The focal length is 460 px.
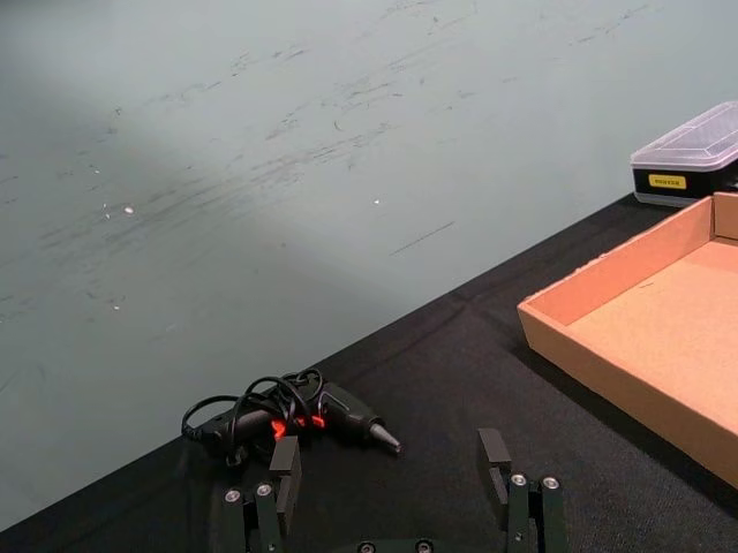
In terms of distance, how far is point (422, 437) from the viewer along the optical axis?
29.9 centimetres

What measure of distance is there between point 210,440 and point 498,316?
24.5cm

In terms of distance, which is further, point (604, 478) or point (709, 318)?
point (709, 318)

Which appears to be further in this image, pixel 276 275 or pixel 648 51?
pixel 648 51

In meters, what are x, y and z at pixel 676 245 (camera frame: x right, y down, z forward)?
(0.245, -0.019, 0.361)

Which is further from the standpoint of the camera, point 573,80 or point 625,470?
point 573,80

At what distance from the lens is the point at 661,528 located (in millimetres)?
200

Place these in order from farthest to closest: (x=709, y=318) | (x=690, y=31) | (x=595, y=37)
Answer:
1. (x=690, y=31)
2. (x=595, y=37)
3. (x=709, y=318)

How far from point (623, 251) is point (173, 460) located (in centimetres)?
38.9

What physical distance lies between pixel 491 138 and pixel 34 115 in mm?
614

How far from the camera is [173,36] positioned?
1.798ft

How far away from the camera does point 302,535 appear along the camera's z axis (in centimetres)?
26.3

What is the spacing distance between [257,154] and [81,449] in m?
0.493

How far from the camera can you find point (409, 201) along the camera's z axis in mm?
700

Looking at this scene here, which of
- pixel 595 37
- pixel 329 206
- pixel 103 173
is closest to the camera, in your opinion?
pixel 103 173

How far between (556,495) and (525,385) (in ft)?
0.569

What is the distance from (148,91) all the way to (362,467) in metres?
0.513

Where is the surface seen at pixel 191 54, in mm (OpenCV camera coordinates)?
(-222, -267, 560)

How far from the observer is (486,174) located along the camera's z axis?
2.385ft

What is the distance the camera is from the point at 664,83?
78.2cm

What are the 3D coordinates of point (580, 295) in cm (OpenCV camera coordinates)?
(15.7, 1.9, 34.0)

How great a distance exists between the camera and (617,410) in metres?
0.264

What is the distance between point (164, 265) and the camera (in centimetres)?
61.6
